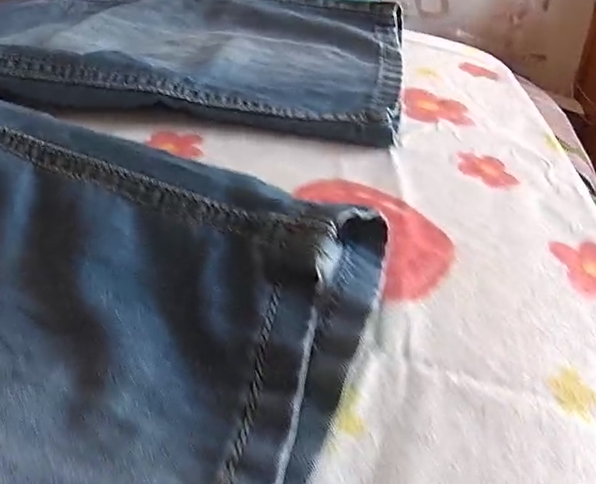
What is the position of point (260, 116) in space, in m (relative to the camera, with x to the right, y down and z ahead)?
(-0.017, -0.064, 0.286)

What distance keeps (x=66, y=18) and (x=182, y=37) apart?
0.102 metres

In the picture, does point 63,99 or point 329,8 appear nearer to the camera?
point 63,99

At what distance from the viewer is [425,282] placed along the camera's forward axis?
212 mm

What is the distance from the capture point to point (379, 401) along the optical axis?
16.4 centimetres

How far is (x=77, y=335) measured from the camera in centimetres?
15.9

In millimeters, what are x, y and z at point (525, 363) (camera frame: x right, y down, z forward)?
(82, 38, 189)

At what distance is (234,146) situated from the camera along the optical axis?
272 mm

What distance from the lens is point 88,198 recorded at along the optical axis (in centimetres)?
19.2

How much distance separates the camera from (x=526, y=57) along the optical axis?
80.06 inches

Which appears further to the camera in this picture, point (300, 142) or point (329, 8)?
point (329, 8)

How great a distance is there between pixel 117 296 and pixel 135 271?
0.035 ft

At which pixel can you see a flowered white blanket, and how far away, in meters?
(522, 340), 0.198 meters

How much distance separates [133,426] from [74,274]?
6.0 cm

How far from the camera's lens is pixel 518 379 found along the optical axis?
18.2 cm

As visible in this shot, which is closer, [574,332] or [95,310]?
[95,310]

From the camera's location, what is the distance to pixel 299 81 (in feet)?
1.036
